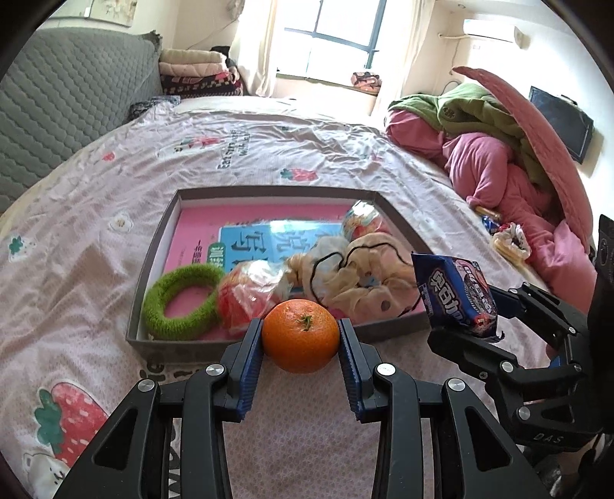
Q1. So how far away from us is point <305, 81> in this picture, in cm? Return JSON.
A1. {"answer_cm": 216.3}

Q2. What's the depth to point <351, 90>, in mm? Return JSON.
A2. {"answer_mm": 2297}

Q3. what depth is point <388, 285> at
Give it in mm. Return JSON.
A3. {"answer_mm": 197}

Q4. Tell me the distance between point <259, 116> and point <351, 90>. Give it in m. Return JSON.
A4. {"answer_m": 2.381}

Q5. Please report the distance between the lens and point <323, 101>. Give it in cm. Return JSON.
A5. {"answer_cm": 237.4}

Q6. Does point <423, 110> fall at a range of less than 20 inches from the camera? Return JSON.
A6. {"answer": false}

